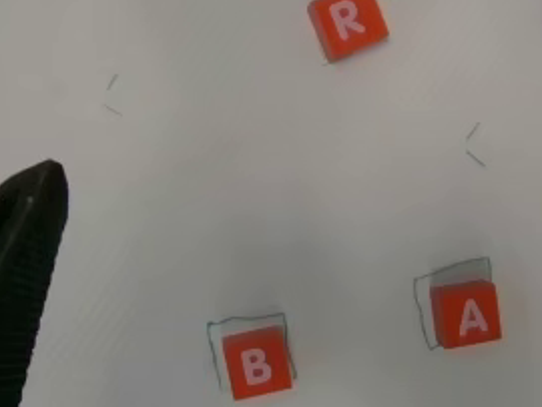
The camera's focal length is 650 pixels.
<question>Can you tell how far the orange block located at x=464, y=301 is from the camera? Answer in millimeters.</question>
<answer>approx. 326 millimeters</answer>
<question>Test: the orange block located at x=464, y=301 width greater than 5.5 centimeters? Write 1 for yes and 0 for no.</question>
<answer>0</answer>
